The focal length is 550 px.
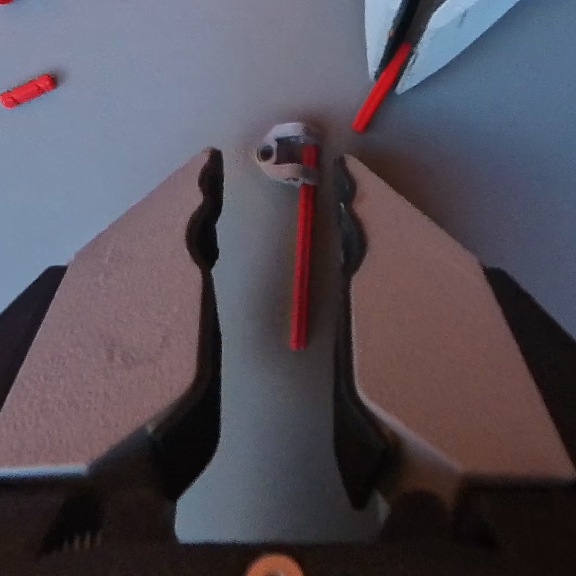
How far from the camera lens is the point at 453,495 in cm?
6.8

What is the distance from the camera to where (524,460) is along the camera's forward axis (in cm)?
6.9

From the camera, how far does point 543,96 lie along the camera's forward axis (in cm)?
17.3

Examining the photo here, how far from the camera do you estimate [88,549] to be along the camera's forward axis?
5.7 centimetres

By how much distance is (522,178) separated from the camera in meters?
0.171

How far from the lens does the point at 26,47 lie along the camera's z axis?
0.156 meters

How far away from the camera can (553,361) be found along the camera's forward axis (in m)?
0.080

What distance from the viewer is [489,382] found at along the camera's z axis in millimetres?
77
